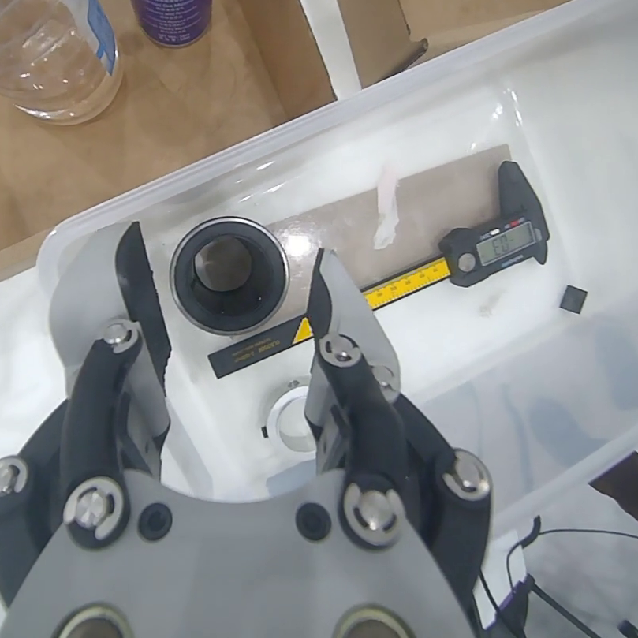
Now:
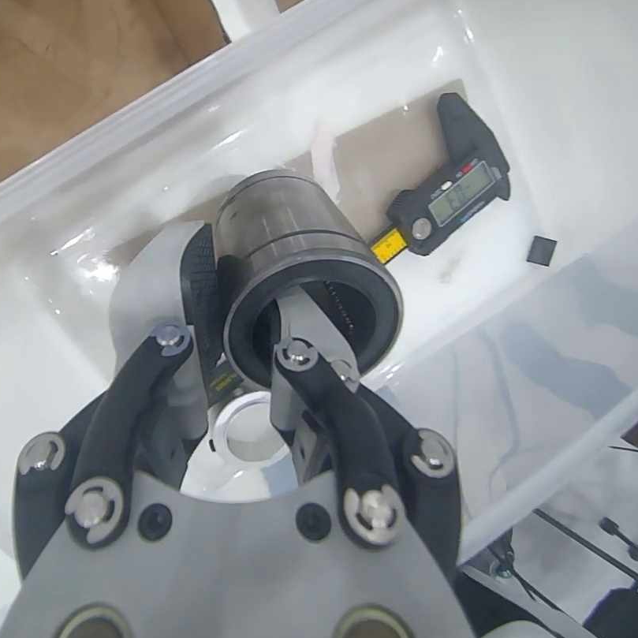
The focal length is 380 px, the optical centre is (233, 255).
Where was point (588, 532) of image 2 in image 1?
[607, 634]
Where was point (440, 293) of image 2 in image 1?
[479, 324]
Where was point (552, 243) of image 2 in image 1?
[583, 293]
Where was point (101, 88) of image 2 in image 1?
[215, 122]
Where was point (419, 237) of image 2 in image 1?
[463, 269]
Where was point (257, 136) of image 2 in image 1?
[333, 172]
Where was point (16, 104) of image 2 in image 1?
[148, 126]
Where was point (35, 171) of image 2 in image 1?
[209, 165]
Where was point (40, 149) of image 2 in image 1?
[161, 163]
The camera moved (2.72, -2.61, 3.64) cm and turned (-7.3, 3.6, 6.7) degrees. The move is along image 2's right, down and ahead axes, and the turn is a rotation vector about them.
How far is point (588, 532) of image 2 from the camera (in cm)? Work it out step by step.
Match in image 1: (607, 634)
Lens distortion: too large to triangulate
Depth ≈ 126.0 cm
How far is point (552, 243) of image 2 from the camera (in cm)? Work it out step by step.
Match in image 1: (583, 293)
Lens distortion: too large to triangulate
Depth ≈ 22.6 cm
